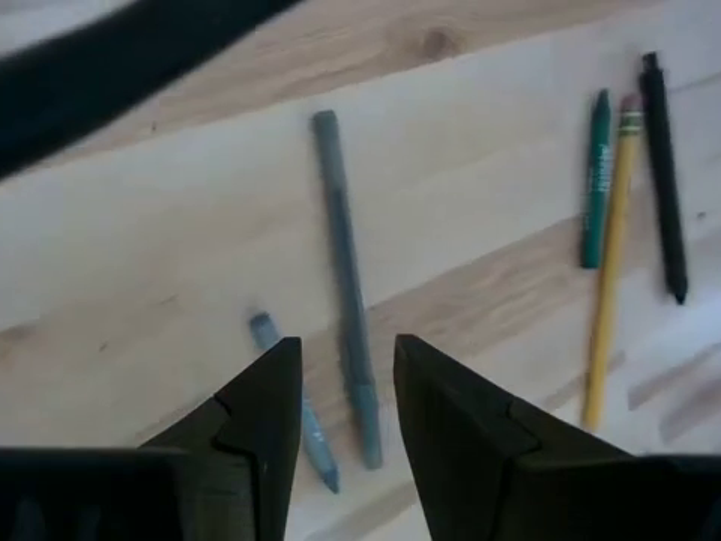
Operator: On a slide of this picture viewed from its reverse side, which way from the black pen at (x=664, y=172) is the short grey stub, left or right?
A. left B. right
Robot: B
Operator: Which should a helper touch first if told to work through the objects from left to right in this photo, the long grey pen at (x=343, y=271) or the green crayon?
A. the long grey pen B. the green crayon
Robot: A
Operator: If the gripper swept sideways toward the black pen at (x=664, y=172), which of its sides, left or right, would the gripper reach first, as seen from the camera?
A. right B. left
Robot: B
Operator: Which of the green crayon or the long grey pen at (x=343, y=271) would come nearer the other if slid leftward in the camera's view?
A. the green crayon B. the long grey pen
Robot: A
